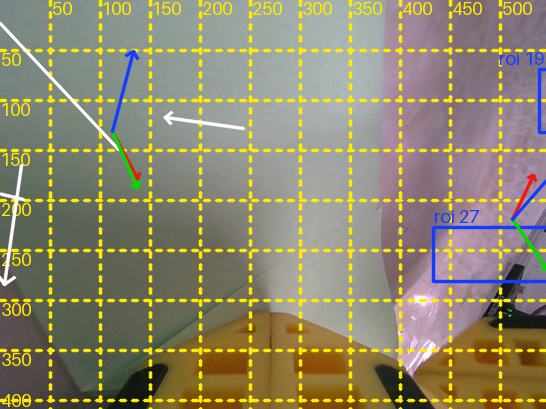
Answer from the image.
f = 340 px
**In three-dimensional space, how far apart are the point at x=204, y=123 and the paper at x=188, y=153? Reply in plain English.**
The vector from the point at x=204, y=123 to the paper at x=188, y=153 has a length of 7 millimeters.

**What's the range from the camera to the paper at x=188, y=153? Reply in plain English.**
Seen from the camera, the paper at x=188, y=153 lies at a depth of 65 millimeters.

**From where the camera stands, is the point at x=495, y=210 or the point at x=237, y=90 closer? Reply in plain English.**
Out of the point at x=495, y=210 and the point at x=237, y=90, closest to the camera is the point at x=237, y=90.

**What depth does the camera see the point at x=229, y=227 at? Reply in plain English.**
Judging by eye, the point at x=229, y=227 is 77 millimeters from the camera.

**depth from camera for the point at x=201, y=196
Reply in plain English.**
The camera depth at the point at x=201, y=196 is 69 millimeters.

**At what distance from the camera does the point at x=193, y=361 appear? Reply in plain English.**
The distance from the camera to the point at x=193, y=361 comes out to 66 millimeters.

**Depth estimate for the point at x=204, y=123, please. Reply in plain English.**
Judging by eye, the point at x=204, y=123 is 65 millimeters from the camera.

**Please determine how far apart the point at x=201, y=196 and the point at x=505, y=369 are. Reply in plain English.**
The 3D distance between the point at x=201, y=196 and the point at x=505, y=369 comes to 118 millimeters.

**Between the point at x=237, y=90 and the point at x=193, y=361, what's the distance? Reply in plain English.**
Straight-line distance, the point at x=237, y=90 to the point at x=193, y=361: 55 millimeters.

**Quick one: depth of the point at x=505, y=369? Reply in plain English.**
In this image, the depth of the point at x=505, y=369 is roughly 112 millimeters.

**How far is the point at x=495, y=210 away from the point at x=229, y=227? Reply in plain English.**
Between the point at x=495, y=210 and the point at x=229, y=227, the distance is 264 millimeters.

